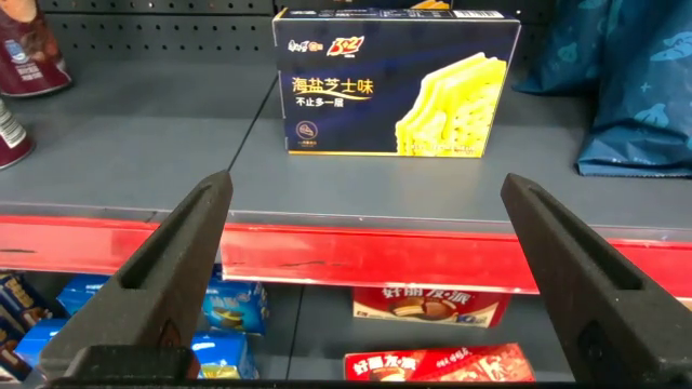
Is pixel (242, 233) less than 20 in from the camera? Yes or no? Yes.
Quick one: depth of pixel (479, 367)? Somewhere near 18 in.
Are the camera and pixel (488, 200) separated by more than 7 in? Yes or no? Yes.
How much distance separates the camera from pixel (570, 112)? Its depth is about 13 in.
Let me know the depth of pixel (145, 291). Estimated at 3 in.
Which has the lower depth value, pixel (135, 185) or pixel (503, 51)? I'd say pixel (503, 51).
